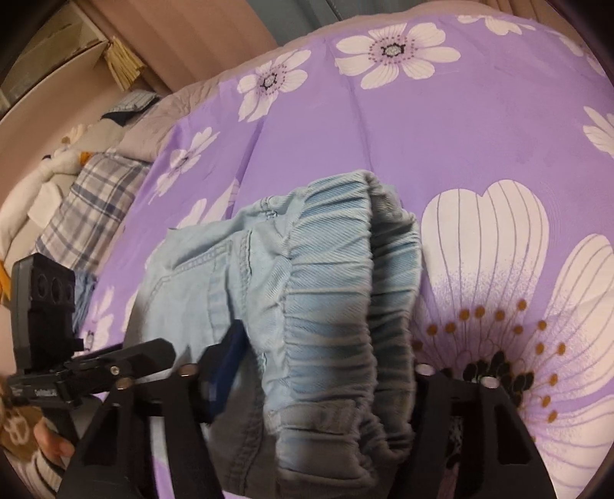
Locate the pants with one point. x=330, y=307
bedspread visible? yes
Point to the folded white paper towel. no folded white paper towel in view
